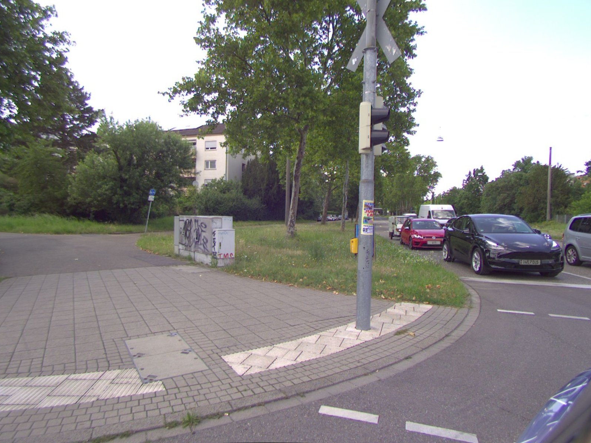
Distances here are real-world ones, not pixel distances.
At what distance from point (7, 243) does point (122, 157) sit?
12701 mm

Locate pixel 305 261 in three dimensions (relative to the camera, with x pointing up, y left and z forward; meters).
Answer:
(-1.12, -0.26, 10.75)

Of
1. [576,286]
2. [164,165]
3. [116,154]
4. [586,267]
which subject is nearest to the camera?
[576,286]

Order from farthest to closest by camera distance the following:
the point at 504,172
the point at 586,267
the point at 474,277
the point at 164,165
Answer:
the point at 504,172, the point at 164,165, the point at 586,267, the point at 474,277

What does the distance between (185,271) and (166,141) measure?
22.9 metres

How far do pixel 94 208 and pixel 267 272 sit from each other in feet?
75.8

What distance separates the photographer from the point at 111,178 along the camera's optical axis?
1054 inches

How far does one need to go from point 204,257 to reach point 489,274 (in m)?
7.95

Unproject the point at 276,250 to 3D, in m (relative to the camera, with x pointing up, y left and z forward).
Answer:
(-1.02, 0.70, 13.12)

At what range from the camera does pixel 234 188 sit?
4751 cm

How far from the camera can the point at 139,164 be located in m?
29.6

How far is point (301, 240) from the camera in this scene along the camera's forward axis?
695 inches

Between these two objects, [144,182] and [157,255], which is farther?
[144,182]

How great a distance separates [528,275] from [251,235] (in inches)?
529

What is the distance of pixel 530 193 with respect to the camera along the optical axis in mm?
57371

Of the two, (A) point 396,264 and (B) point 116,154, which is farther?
(B) point 116,154

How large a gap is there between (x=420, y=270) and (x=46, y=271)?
9.53 m

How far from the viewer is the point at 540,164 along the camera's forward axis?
200 ft

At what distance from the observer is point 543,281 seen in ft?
29.6

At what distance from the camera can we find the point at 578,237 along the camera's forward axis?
12.4 metres

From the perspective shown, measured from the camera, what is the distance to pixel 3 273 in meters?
8.88

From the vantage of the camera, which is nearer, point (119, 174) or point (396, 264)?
point (396, 264)

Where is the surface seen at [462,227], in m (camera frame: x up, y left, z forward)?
(-0.17, -5.33, 12.22)
